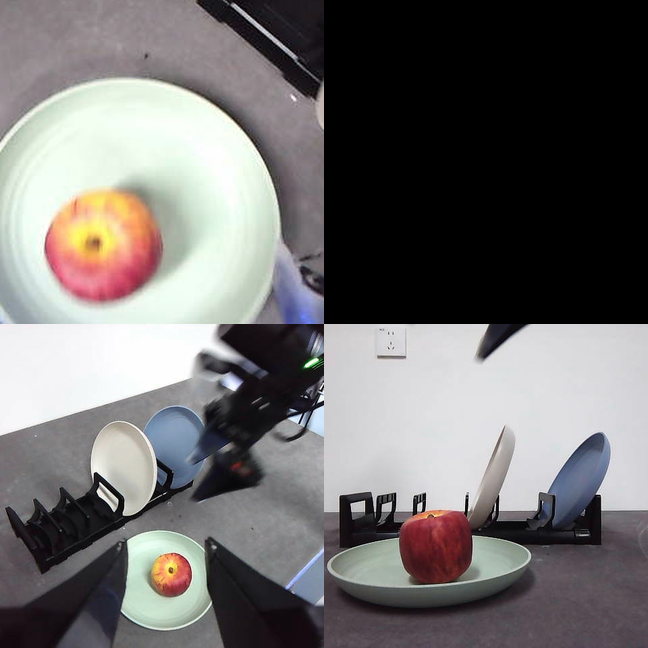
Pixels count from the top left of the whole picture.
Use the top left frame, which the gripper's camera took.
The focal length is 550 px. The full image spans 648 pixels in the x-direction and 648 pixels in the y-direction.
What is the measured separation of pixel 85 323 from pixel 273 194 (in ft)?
0.490

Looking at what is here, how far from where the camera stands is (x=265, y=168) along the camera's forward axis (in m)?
0.363

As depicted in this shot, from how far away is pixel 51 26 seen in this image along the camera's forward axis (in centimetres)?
39.6

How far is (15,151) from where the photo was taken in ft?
1.184

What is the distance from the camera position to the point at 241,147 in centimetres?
36.7

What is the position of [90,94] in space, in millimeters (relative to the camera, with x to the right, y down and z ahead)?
(-48, -46, 367)

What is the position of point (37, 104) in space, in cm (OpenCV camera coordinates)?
(-8.9, -4.1, 38.7)

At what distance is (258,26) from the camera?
0.376m

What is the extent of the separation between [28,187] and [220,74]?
15.6cm

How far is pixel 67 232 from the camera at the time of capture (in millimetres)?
313

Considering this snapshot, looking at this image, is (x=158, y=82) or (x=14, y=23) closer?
(x=158, y=82)

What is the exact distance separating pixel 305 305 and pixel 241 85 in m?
0.290

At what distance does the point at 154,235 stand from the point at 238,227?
0.230 ft

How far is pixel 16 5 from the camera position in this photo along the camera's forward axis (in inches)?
15.65

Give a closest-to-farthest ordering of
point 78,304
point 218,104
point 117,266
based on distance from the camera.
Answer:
1. point 117,266
2. point 78,304
3. point 218,104

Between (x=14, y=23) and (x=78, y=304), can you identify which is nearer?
(x=78, y=304)

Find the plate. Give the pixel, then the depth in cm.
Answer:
[209, 178], 37.6 cm

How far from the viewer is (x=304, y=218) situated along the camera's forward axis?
0.381 m

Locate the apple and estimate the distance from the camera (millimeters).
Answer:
(104, 246), 309 millimeters
